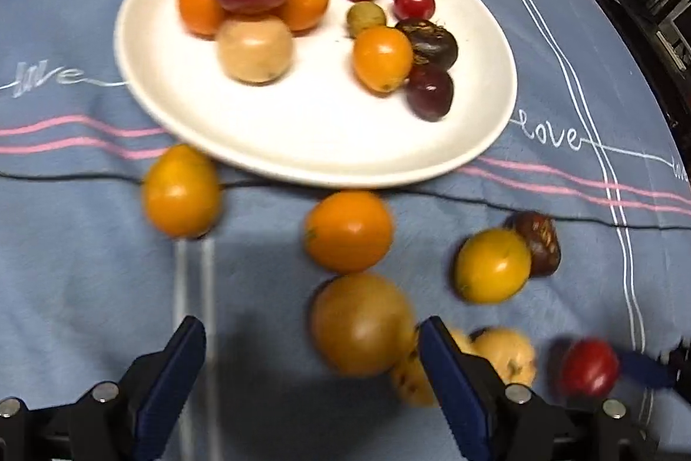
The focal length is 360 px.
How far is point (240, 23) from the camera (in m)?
0.169
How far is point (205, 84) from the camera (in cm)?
18.8
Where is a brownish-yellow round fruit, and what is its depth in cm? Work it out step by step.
Pixel: (361, 318)
Endpoints: (320, 354), (402, 293)
Size in pixels = sqrt((402 - 320)^2 + (354 - 293)^2) = 102 px
True size ≈ 4.3 cm
Distance from the camera = focal length * true size / size in pixels = 360 * 4.3 / 102 = 15.2 cm
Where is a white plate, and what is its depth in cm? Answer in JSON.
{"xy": [311, 127], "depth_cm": 18.9}
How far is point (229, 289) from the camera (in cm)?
16.4
